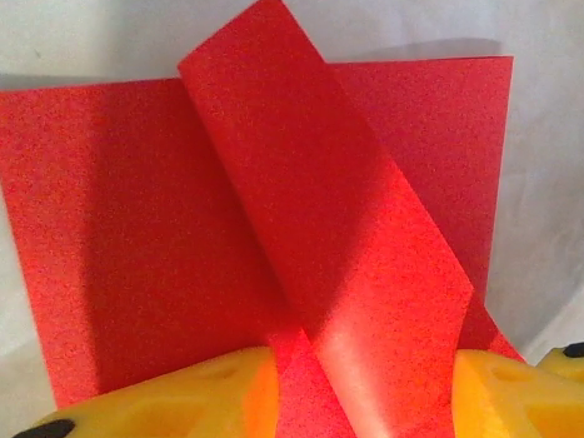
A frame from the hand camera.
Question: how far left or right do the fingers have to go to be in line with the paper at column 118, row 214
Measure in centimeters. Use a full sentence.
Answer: The off-center distance of the paper at column 118, row 214 from the gripper centerline is 3.4 cm left.

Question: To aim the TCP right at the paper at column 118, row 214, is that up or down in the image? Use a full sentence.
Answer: To be aimed dead at the paper at column 118, row 214, I should move in my camera view up.

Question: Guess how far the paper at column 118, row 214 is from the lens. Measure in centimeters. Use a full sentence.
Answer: The distance between the lens and the paper at column 118, row 214 is 6.8 cm.

